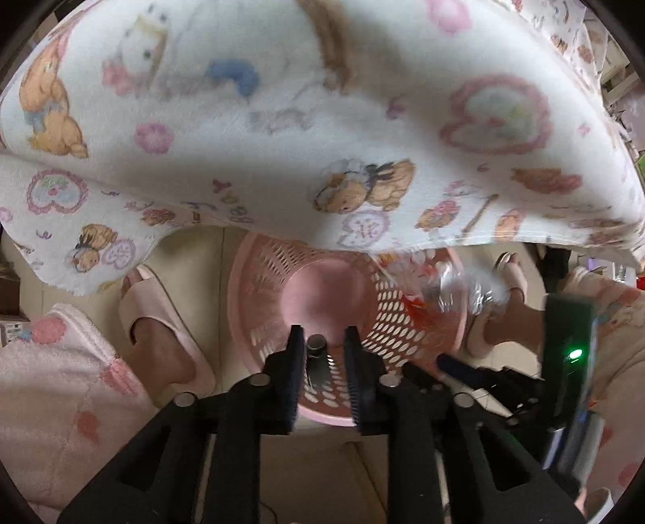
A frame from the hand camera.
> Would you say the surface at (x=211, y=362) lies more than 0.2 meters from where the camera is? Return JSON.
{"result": true}
